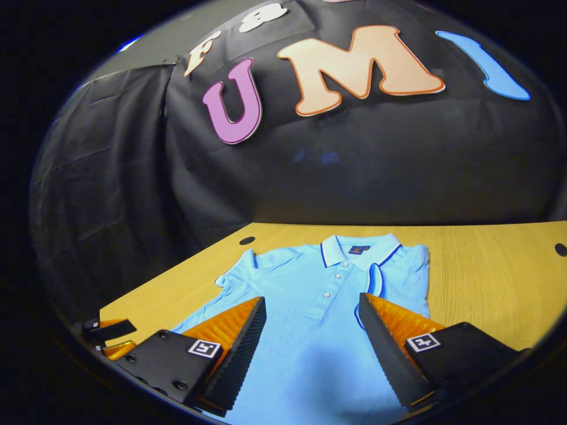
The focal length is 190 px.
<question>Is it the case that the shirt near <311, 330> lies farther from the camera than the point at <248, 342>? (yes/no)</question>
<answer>yes</answer>
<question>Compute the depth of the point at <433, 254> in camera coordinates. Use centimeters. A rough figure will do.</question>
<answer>It's 26 centimeters away.</answer>
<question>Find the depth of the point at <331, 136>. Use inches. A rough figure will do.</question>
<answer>That's 16 inches.</answer>
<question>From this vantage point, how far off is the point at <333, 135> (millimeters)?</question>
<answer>About 401 millimeters from the camera.</answer>
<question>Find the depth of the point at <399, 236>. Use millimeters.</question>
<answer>I'd say 368 millimeters.</answer>
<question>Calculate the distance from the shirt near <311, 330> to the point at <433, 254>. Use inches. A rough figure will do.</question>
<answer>roughly 10 inches</answer>
